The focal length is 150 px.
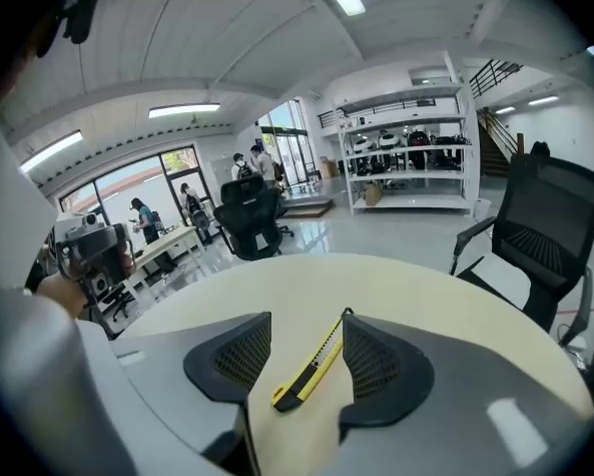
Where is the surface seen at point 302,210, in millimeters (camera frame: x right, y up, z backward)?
(113, 625, -3442)

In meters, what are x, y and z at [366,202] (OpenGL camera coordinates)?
(1.152, 0.594, -2.348)

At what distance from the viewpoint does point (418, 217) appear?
74.18 inches

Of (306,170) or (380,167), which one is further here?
(306,170)

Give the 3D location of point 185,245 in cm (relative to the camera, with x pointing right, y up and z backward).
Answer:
(-193.5, -11.3, -231.4)

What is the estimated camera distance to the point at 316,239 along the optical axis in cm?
225.9

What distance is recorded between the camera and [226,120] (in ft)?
11.144

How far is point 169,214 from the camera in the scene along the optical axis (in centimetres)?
321.9

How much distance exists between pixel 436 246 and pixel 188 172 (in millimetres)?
5273

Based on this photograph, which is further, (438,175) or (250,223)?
(438,175)

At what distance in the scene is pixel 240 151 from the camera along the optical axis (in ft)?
13.939

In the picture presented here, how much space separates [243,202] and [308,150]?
680.0 centimetres

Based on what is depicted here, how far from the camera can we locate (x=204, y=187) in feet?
12.564

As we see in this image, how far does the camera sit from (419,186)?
257.2 cm

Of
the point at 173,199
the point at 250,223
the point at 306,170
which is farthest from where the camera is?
the point at 306,170

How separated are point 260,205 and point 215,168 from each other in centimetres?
318.1

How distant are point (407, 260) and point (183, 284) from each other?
3.110 meters

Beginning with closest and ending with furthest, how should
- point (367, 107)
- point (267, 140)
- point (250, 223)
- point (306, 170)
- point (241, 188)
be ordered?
1. point (241, 188)
2. point (250, 223)
3. point (367, 107)
4. point (267, 140)
5. point (306, 170)

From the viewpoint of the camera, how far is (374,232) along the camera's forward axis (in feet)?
6.297

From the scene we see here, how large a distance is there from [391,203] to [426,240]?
94.1 cm

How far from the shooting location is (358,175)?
7.785 ft

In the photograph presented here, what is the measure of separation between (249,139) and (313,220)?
12.416 ft

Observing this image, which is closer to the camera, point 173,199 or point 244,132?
point 173,199
